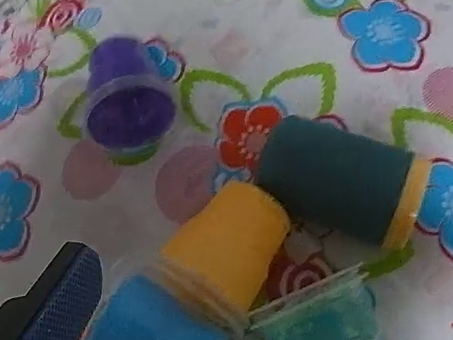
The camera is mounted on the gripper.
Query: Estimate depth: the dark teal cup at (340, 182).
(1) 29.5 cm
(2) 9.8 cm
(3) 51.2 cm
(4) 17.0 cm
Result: 1
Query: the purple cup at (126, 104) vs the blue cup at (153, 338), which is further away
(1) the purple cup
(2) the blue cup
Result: 1
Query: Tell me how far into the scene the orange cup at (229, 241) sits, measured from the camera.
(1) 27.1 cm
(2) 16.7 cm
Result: 1
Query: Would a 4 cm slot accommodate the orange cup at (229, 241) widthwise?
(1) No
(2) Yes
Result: 1
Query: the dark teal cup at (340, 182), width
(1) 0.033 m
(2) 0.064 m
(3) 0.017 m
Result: 2
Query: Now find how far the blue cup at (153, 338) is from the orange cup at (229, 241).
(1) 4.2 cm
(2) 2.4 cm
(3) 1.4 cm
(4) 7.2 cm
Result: 4
